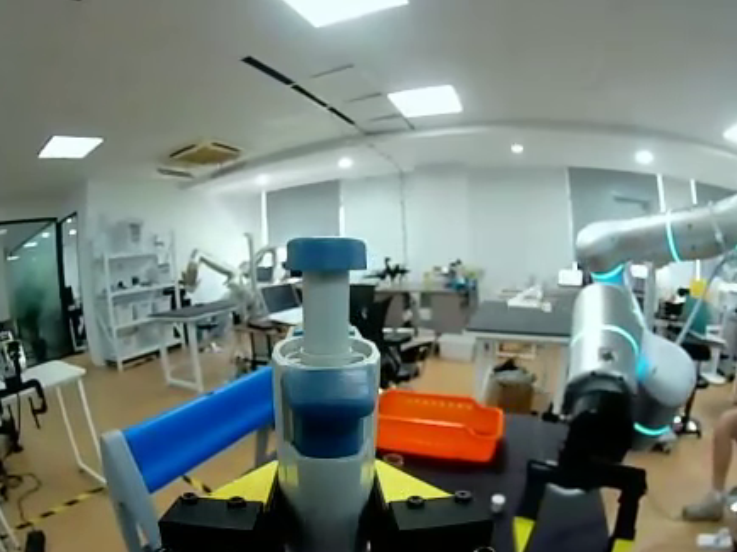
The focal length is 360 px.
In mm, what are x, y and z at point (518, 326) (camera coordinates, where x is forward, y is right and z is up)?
(1975, 886, -271)

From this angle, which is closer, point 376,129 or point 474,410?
point 474,410

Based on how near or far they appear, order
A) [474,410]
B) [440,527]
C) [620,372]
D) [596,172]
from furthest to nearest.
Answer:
[596,172]
[474,410]
[620,372]
[440,527]

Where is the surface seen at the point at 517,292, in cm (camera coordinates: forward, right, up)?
(377.7, 165.3, -14.4)

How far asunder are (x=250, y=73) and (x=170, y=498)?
2868 millimetres

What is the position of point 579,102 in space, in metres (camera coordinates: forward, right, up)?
(2.711, 2.027, 1.700)

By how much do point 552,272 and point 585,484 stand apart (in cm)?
521.5

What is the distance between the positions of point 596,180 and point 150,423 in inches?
230.46

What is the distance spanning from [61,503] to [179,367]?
8.635ft

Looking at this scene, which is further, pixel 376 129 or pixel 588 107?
pixel 376 129

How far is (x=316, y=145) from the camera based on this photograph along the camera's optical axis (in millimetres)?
4297

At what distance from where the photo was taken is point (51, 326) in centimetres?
399.3

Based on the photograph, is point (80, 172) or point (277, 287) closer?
point (277, 287)

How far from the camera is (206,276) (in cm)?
525.7

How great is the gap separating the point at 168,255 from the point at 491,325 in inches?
178.69

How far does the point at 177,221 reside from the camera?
5010 mm

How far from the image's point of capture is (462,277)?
4.299 m

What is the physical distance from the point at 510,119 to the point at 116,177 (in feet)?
16.526

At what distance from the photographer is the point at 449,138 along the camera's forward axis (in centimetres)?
396.3

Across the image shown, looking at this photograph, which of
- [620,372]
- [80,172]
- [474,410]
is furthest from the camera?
[80,172]

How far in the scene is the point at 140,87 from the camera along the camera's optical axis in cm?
208.1

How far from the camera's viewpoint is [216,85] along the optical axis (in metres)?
2.411

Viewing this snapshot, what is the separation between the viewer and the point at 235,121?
3228 mm
